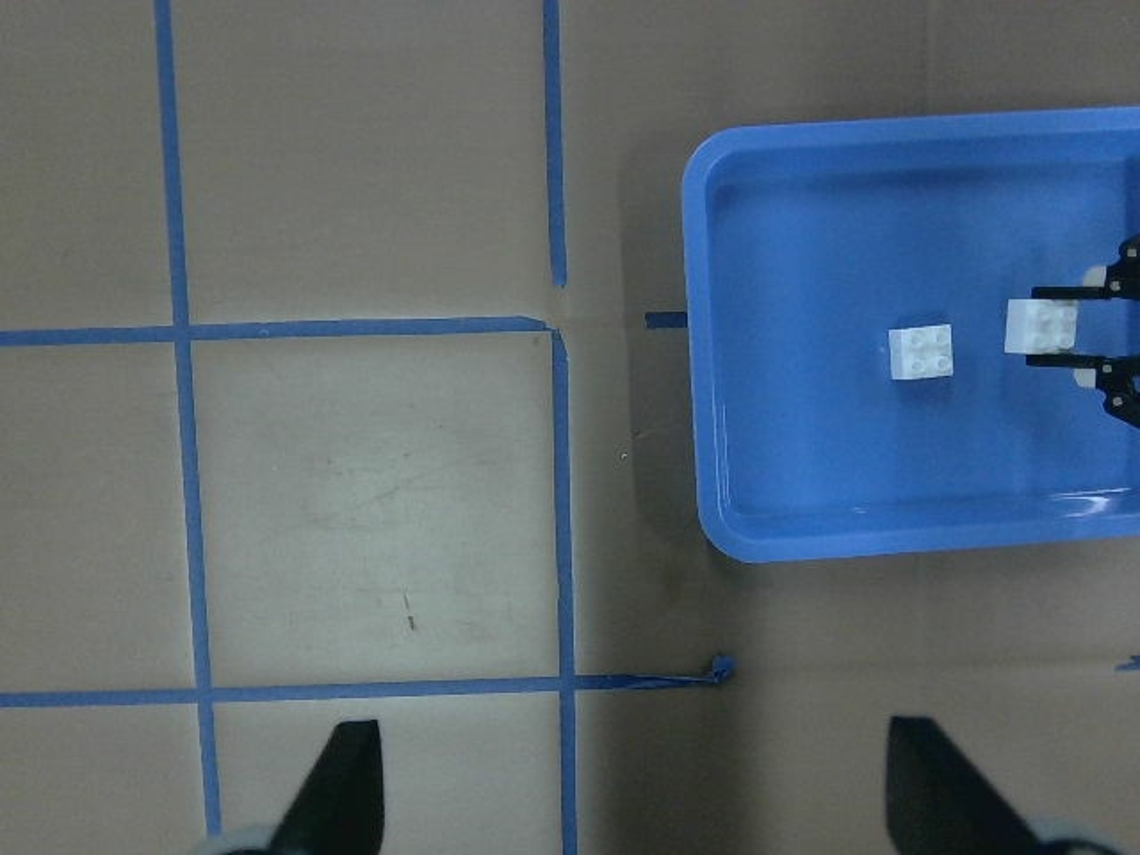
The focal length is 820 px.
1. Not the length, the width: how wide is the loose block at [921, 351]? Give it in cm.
About 3.8 cm.
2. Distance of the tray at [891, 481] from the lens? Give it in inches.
About 21.4 in.
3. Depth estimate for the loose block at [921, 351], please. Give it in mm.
About 516 mm.
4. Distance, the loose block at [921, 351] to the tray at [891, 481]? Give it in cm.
About 8.8 cm.
